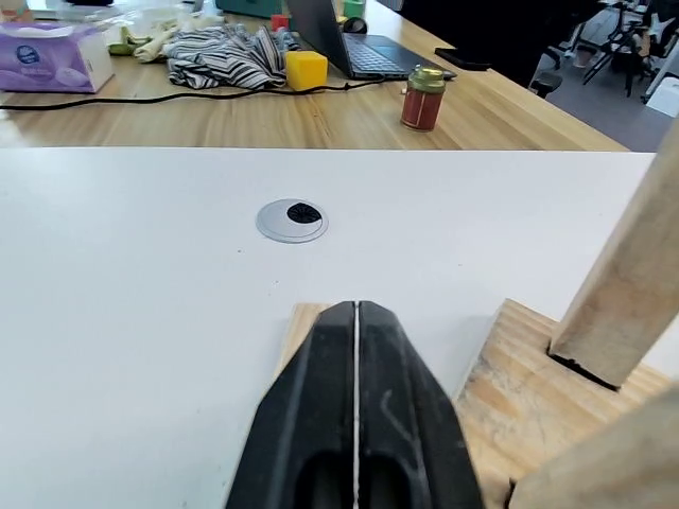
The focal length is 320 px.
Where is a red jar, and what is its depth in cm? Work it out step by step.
Position in the image: (422, 97)
Edge pixels: (405, 95), (441, 102)
Size in pixels = sqrt((441 - 405)^2 + (102 - 95)^2) = 37 px
Physical size: about 5.0 cm
Distance = focal length * physical size / size in pixels = 320 * 5.0 / 37 = 43.2 cm
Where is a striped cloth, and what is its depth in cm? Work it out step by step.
Position in the image: (223, 53)
Edge pixels: (167, 56), (283, 56)
Size in pixels = 283 - 167 = 116 px
Physical size: about 18.2 cm
Distance = focal length * physical size / size in pixels = 320 * 18.2 / 116 = 50.2 cm
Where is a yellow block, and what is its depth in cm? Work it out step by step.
Position in the image: (307, 68)
Edge pixels: (285, 71), (327, 71)
Size in pixels = 327 - 285 = 42 px
Physical size: about 6.5 cm
Distance = focal length * physical size / size in pixels = 320 * 6.5 / 42 = 49.5 cm
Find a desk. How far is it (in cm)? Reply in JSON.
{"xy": [319, 117], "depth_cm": 46.0}
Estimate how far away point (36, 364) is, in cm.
16.7
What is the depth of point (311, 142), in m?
0.404
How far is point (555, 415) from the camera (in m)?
0.158
